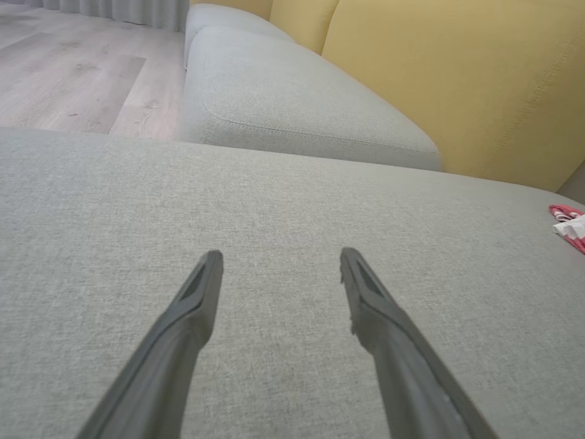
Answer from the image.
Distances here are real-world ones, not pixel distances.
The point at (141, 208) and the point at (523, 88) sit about 72.2 cm from each other.
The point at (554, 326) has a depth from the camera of 21.1 cm.
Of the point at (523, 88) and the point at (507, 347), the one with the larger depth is the point at (523, 88).
